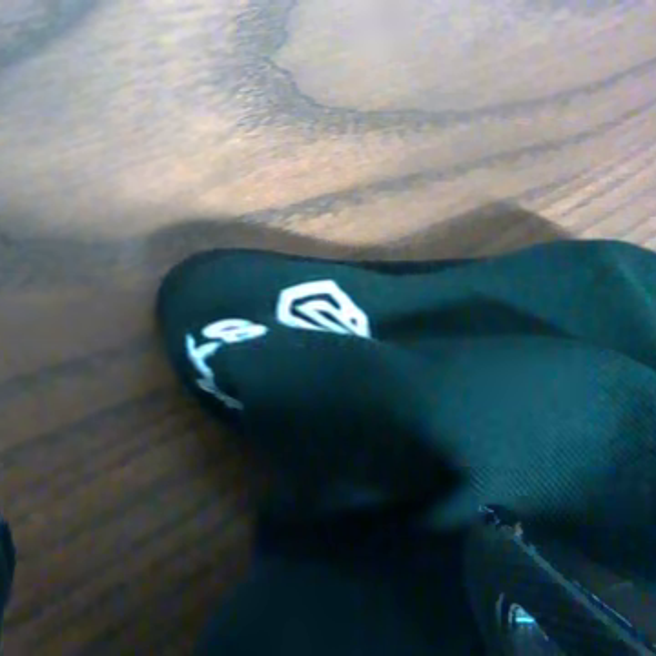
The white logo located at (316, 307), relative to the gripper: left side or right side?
right

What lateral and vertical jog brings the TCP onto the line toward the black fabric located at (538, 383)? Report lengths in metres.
right 0.053 / up 0.018

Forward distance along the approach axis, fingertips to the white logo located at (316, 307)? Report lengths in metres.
0.034

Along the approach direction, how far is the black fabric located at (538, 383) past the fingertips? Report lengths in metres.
0.018

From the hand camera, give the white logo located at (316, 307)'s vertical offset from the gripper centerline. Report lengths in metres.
up 0.026

